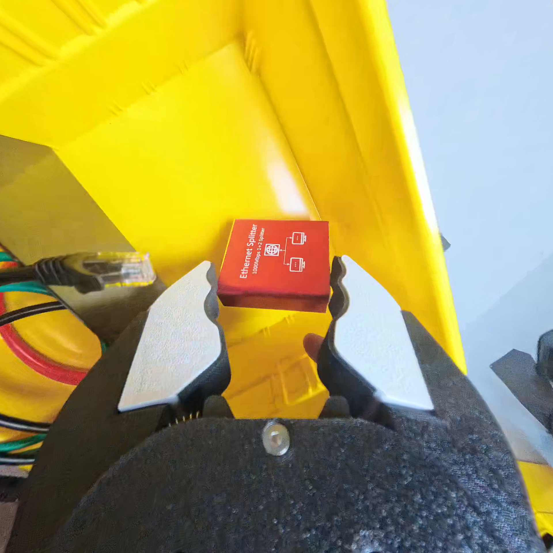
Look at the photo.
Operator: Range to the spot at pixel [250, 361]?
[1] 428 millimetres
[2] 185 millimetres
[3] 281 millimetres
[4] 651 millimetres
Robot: [2] 185 millimetres
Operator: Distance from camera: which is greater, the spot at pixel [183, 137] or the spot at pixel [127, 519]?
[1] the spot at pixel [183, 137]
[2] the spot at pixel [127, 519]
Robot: [1] the spot at pixel [183, 137]
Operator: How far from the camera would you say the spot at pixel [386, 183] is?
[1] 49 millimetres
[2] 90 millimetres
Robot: [2] 90 millimetres
